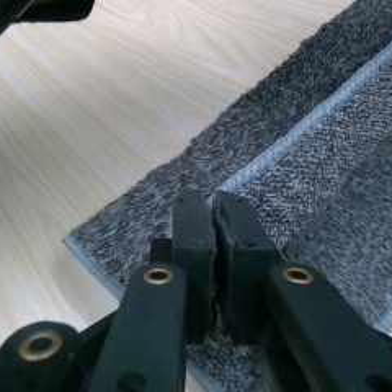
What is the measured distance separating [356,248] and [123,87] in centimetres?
18.6

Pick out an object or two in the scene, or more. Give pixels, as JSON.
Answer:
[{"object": "towel", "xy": [360, 155]}]

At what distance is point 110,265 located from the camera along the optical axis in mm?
165

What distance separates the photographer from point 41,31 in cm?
30.6

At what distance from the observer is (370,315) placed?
5.96 inches

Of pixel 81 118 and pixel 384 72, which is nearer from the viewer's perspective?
pixel 384 72

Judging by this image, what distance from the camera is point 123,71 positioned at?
0.879 feet

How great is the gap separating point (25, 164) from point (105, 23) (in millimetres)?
164

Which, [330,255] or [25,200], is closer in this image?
[330,255]

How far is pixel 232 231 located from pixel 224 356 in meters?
0.062

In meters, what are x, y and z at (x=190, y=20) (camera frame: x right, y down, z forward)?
(-0.005, -0.152, 0.305)

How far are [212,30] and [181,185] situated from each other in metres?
0.165

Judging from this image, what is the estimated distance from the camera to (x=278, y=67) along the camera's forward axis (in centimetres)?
25.5

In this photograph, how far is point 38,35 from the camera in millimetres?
303

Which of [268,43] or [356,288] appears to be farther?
[268,43]

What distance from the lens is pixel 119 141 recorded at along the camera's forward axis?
0.738ft

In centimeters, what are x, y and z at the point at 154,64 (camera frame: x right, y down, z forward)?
(-3.2, -10.1, 27.1)

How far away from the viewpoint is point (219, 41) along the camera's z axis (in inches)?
11.22
